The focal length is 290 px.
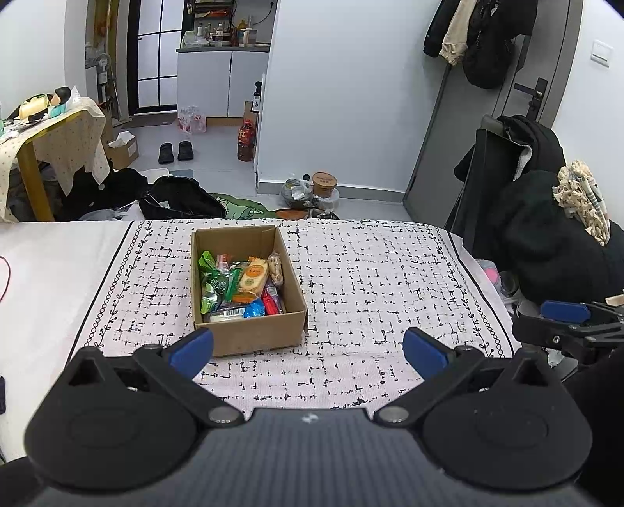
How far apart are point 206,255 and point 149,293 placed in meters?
0.135

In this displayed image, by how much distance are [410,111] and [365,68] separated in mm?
366

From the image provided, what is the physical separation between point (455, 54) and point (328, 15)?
0.616 metres

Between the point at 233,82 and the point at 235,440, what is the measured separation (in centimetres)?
274.3

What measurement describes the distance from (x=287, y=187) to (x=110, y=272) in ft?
3.652

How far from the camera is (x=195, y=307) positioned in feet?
1.239

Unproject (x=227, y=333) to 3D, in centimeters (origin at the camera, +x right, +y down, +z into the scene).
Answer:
(-10.9, 9.9, 37.2)

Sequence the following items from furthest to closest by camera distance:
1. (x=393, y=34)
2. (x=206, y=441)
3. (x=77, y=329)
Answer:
1. (x=393, y=34)
2. (x=77, y=329)
3. (x=206, y=441)

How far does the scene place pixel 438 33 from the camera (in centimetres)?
93.2

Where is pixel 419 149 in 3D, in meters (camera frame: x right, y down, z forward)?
(0.672, -0.672, 1.582)

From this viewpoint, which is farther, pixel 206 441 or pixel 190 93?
pixel 190 93

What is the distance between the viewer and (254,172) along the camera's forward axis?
1.794m

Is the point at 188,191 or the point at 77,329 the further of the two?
the point at 188,191

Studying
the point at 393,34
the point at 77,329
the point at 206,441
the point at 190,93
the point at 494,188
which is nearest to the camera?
the point at 206,441

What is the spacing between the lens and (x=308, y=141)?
4.921ft

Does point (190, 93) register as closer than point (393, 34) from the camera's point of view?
No

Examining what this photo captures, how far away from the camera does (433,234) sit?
2.325 feet

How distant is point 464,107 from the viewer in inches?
45.35

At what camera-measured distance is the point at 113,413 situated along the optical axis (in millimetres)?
50

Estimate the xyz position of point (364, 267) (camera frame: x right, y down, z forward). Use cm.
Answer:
(11.7, 1.5, 60.8)

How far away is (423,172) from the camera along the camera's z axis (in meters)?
1.584

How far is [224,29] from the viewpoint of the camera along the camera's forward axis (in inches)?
77.28

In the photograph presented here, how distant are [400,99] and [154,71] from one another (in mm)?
2602
